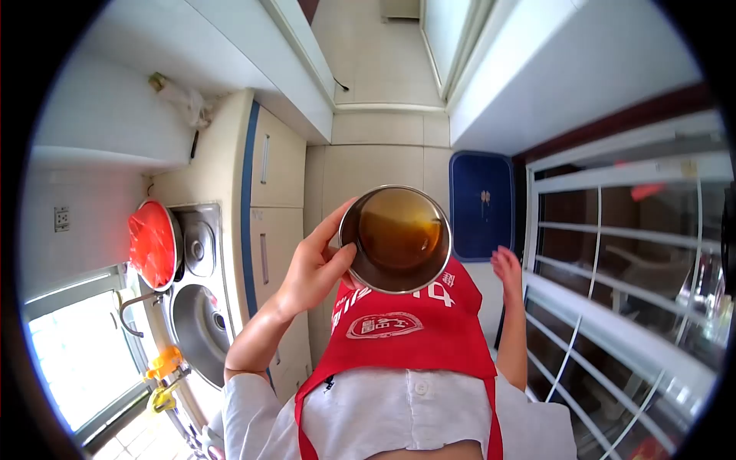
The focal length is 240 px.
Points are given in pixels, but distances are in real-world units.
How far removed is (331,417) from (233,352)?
0.209 m

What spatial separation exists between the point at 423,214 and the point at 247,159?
2.148ft

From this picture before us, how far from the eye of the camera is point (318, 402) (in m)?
0.183

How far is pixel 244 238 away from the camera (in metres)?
0.692

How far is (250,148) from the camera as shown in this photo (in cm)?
67.4

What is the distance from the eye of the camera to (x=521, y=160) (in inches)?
50.14

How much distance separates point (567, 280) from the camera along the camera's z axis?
43.36 inches

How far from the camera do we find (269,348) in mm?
288

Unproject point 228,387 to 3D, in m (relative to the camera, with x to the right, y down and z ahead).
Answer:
(-0.201, 0.192, 0.219)

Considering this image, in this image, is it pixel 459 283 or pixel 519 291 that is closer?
pixel 519 291

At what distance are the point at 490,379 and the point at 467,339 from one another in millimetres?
70

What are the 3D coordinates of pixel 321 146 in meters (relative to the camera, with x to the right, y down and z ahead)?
(-0.358, -0.579, 1.311)

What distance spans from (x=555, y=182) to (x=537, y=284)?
0.700 metres

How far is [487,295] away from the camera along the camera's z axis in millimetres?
1204

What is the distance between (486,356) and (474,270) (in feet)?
3.801

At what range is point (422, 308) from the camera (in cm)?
38.1

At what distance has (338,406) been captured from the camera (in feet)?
0.572

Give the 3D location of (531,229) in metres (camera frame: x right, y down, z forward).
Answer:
(0.949, -0.082, 1.268)

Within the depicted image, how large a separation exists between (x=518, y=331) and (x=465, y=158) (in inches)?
45.79
